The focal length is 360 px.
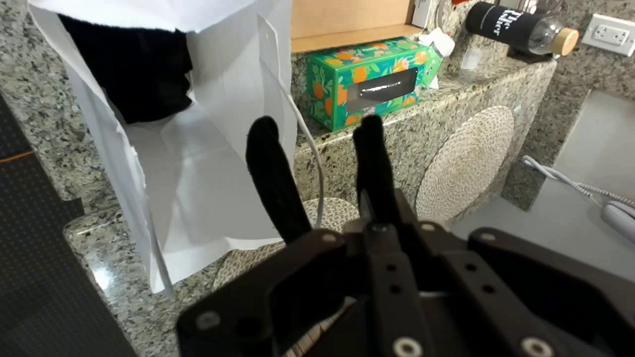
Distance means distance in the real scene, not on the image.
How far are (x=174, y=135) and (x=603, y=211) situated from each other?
122.5cm

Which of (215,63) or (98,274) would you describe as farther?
(98,274)

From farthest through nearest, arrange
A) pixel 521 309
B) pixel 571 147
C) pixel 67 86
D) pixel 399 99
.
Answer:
1. pixel 571 147
2. pixel 399 99
3. pixel 67 86
4. pixel 521 309

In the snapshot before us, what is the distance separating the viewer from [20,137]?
3.912 feet

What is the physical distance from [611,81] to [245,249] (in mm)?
1094

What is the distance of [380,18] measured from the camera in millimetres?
709

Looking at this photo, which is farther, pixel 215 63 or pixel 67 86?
pixel 67 86

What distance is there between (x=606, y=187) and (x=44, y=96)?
136.6 cm

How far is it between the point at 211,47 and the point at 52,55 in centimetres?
21.2

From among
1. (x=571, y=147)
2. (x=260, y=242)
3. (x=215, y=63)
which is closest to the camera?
(x=260, y=242)

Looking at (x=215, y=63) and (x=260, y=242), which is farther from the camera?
(x=215, y=63)

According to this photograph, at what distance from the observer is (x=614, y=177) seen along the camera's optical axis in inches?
41.82

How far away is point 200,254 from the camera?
328 millimetres

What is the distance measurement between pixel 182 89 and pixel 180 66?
0.035 metres

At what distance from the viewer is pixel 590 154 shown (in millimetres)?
1093

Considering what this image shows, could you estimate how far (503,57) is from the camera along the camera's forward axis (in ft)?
3.400

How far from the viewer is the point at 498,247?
116 mm

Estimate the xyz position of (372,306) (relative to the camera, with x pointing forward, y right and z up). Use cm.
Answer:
(8.4, 1.2, -2.9)

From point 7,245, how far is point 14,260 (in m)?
0.074

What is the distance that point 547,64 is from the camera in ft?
3.283

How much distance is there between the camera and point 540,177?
1.197 metres

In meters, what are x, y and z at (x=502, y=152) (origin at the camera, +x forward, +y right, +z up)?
(1.114, 0.558, 0.080)

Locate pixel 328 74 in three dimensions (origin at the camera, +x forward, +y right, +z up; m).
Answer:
(0.613, 0.015, 0.176)
